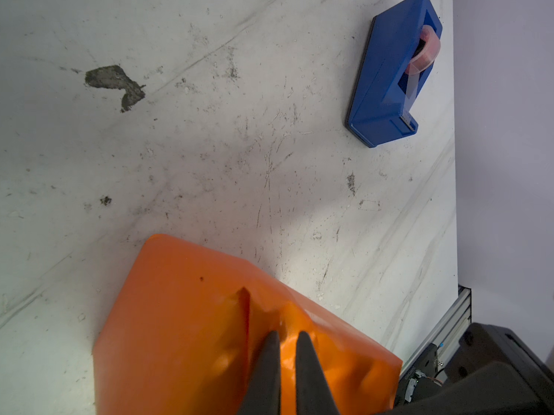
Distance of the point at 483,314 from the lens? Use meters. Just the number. 0.613
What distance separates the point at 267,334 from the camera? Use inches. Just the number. 3.4
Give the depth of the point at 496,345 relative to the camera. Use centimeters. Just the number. 13.0
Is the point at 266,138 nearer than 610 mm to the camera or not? Yes
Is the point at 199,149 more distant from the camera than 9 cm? Yes
